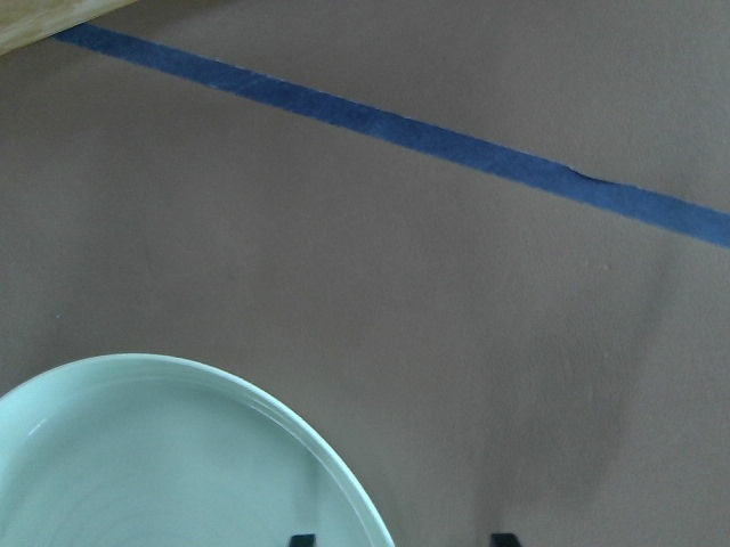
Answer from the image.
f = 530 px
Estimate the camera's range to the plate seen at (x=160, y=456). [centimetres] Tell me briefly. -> Around 18 cm.
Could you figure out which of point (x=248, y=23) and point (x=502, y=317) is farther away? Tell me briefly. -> Point (x=248, y=23), I'd say.
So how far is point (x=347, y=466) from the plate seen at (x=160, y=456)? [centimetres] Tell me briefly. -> Approximately 7 cm.
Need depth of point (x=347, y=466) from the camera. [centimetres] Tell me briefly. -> 17 cm or so.
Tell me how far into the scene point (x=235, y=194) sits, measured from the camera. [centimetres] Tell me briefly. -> That's 19 cm.
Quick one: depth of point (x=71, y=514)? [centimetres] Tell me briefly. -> Point (x=71, y=514) sits about 19 cm away.
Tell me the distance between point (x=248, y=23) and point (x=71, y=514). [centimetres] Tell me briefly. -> Estimated: 19 cm.
